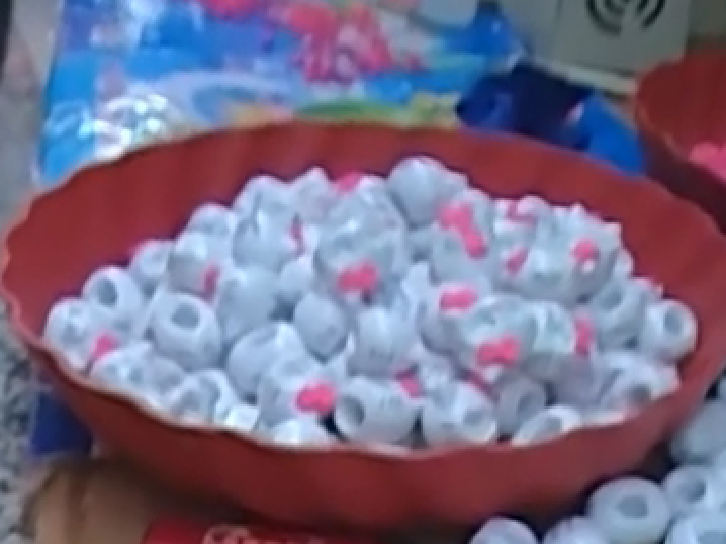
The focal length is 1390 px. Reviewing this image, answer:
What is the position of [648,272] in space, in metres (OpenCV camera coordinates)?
(0.106, 0.000, 0.515)

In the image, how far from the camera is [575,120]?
718mm

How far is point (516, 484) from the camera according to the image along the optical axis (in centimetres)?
37.8

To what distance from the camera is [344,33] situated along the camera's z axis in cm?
81.5

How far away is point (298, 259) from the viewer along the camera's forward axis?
1.501 feet

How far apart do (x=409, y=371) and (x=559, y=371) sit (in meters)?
0.044

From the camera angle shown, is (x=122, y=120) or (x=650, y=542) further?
(x=122, y=120)

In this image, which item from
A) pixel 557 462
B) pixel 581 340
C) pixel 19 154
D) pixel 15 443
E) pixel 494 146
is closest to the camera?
pixel 557 462

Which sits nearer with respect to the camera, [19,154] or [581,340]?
[581,340]

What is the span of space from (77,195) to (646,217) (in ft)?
0.673

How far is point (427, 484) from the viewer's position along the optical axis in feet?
1.202

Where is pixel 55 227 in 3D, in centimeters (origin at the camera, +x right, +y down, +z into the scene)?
(-10.2, -1.5, 47.5)

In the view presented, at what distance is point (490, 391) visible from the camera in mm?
397

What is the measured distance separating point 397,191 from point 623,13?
0.383 meters

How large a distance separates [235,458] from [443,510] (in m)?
0.059

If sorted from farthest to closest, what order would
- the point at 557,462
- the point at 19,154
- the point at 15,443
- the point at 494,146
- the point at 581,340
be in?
the point at 19,154 > the point at 494,146 > the point at 15,443 > the point at 581,340 > the point at 557,462

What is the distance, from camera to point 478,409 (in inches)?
15.54

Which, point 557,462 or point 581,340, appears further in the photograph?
point 581,340

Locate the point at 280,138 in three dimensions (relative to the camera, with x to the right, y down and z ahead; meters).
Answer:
(-0.031, -0.051, 0.537)

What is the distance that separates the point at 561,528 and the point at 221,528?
0.096 metres

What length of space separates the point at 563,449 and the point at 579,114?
369 millimetres

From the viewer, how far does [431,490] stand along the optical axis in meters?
0.369

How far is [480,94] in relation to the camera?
0.702 m
